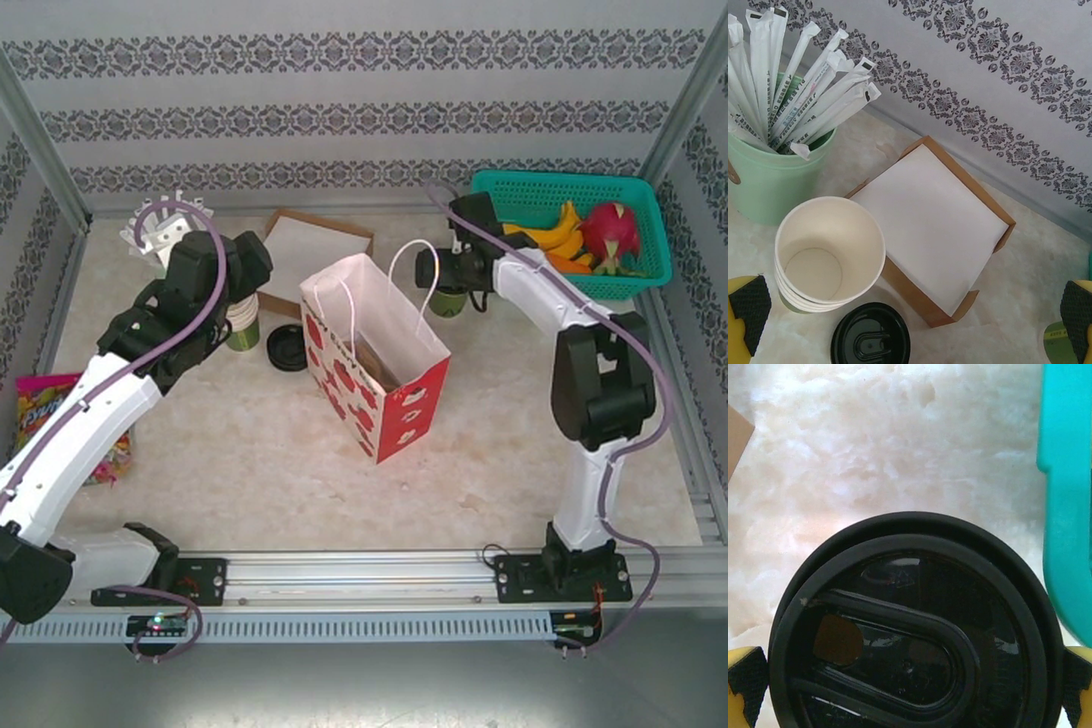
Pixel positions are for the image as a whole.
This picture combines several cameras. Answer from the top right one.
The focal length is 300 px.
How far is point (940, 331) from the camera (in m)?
0.40
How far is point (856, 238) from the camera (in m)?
0.29
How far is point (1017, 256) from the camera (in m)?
0.53
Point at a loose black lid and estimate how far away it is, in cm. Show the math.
Position in the image: (871, 336)
Edges: (833, 332), (907, 332)
Size in the image = 907 - 833 = 74 px
Actual size: about 8.7 cm
Depth = focal length * actual size / size in the image = 300 * 8.7 / 74 = 35.3 cm
